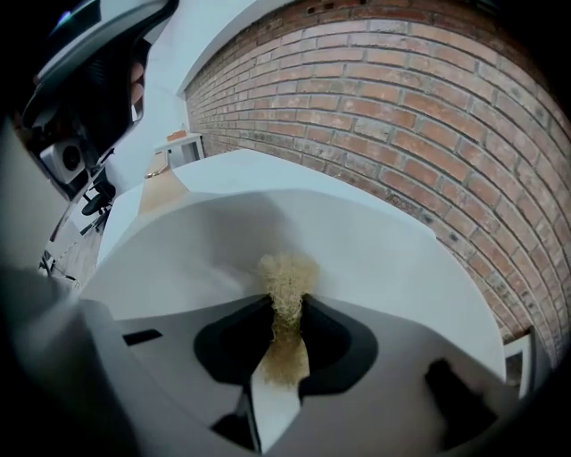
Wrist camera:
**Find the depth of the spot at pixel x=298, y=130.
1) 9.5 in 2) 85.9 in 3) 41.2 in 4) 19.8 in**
4

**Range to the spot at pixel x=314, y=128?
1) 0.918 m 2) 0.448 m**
2

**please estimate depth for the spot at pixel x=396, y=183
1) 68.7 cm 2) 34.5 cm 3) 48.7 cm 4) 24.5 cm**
2

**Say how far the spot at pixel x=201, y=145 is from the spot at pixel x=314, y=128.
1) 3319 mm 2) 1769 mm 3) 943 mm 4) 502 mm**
2

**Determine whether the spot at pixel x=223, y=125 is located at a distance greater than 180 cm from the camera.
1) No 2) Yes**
1

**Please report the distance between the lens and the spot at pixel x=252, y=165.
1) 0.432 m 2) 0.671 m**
1

